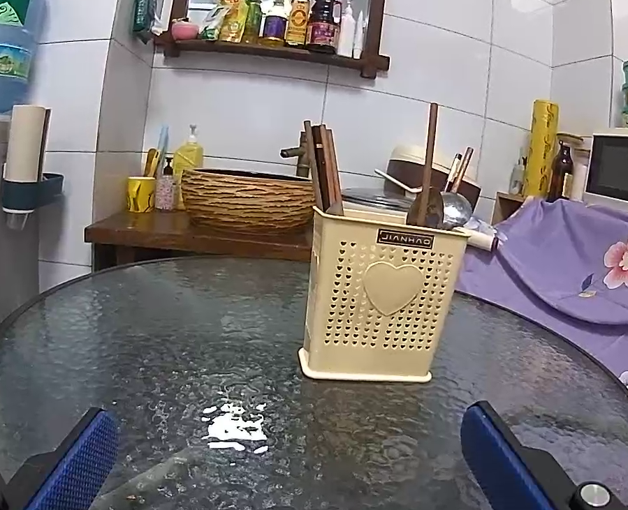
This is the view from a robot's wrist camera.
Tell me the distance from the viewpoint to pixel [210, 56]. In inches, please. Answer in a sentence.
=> Measured from the camera, pixel [210, 56] is 51.5 in away.
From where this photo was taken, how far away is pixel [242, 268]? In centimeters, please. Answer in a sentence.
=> Along the camera's viewing axis, pixel [242, 268] is 74.7 cm out.
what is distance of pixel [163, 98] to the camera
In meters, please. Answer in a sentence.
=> The camera is separated from pixel [163, 98] by 1.320 m.
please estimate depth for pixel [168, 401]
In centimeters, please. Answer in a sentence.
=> Pixel [168, 401] lies at roughly 32.3 cm from the camera.
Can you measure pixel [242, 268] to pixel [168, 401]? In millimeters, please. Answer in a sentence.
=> A straight line from pixel [242, 268] to pixel [168, 401] would be 435 mm long.
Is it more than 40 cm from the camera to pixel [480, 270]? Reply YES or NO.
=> YES
